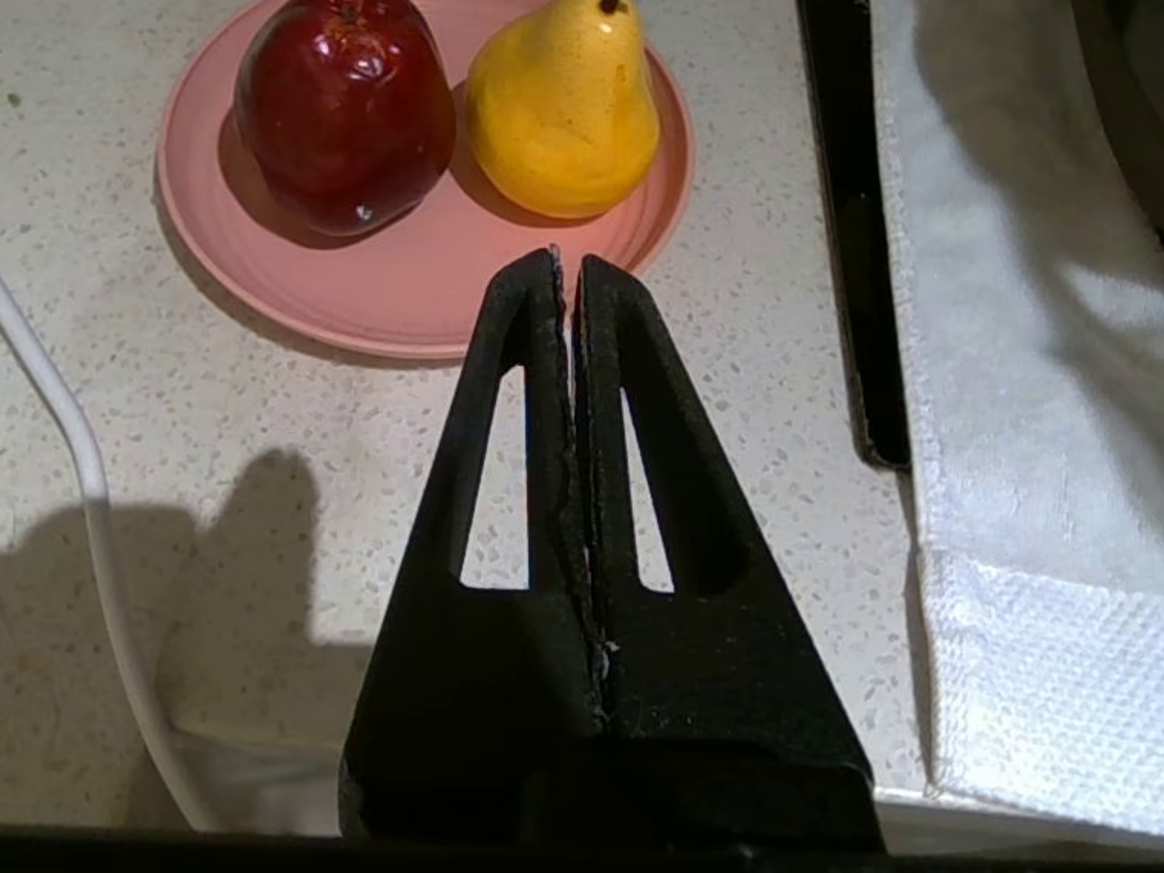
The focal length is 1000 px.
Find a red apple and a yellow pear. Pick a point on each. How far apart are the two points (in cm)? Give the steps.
Red apple: at (343, 109), depth ~ 31.3 cm
Yellow pear: at (561, 101), depth ~ 33.3 cm
Offset in the image plane ~ 7.1 cm
Depth offset = 33.3 - 31.3 = 2.0 cm
Distance = sqrt(offset in the image plane**2 + depth offset**2) = sqrt(7.1**2 + 2.0**2) = 7.4 cm
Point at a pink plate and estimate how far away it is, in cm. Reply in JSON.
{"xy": [377, 293], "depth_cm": 36.1}
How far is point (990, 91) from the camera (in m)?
0.422
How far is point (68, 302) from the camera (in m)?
0.358
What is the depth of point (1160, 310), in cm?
36.5
